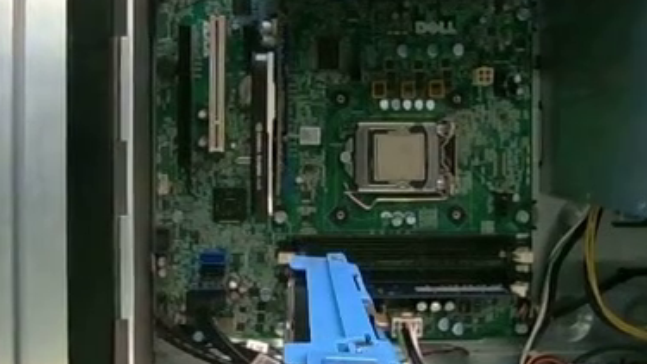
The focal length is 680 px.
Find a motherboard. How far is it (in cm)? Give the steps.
Location: (358, 128)
Edge pixels: (155, 147), (531, 152)
Size in pixels = √((531 − 155)² + (152 − 147)²) = 376 px
Physical size ≈ 24.4 cm
Distance = focal length × physical size ÷ size in pixels = 680 × 24.4 ÷ 376 = 44.1 cm
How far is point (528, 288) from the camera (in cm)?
44.1
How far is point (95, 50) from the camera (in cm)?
28.4
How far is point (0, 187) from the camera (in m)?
0.455
